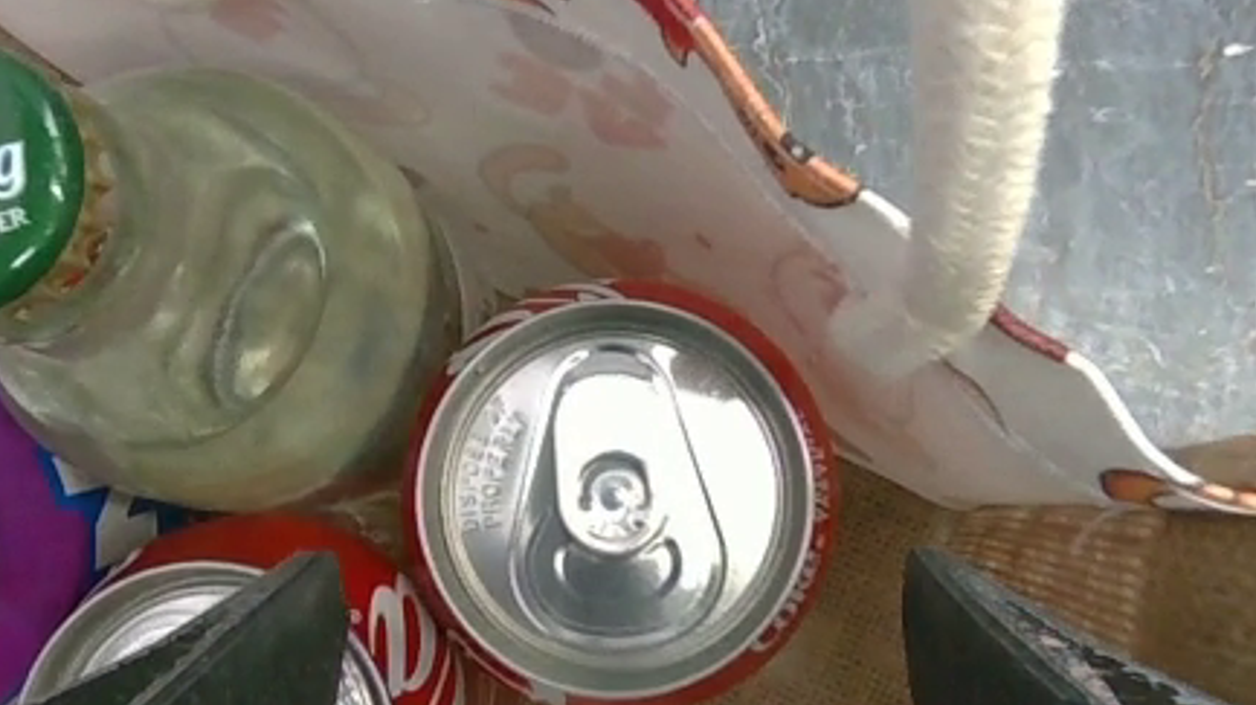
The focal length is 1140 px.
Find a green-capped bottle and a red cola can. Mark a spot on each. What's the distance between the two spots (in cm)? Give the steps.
Green-capped bottle: at (207, 291), depth ≈ 13.6 cm
Red cola can: at (622, 480), depth ≈ 15.3 cm
Difference in the image plane ≈ 5.5 cm
Depth difference = 15.3 - 13.6 = 1.7 cm
Distance = sqrt(difference in the image plane^2 + depth difference^2) = sqrt(5.5^2 + 1.7^2) = 5.8 cm
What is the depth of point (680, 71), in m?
0.137
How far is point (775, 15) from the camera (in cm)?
27.1
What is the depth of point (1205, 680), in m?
0.126
